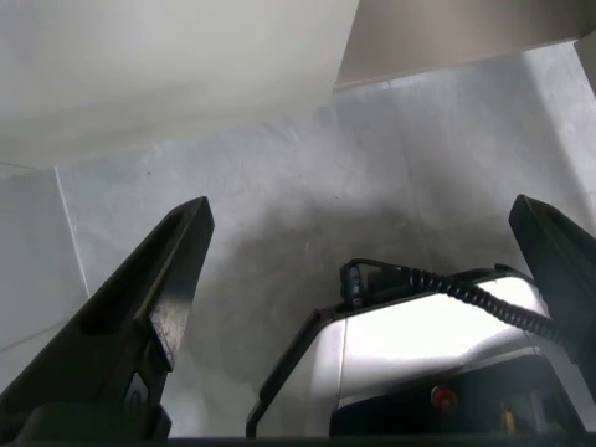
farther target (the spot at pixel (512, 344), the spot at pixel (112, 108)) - the spot at pixel (512, 344)
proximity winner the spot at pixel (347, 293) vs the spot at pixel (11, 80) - the spot at pixel (11, 80)
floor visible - yes
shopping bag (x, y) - can't see any shopping bag
